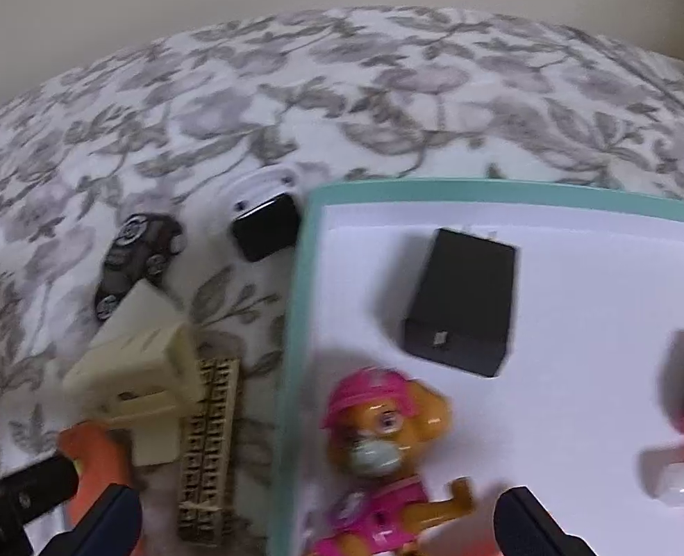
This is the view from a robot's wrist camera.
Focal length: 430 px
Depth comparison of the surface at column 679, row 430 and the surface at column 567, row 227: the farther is the surface at column 567, row 227.
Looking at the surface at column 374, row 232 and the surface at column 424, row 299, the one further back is the surface at column 374, row 232.
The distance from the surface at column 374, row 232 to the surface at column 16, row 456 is 235 millimetres.
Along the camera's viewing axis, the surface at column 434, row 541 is 135 millimetres out.
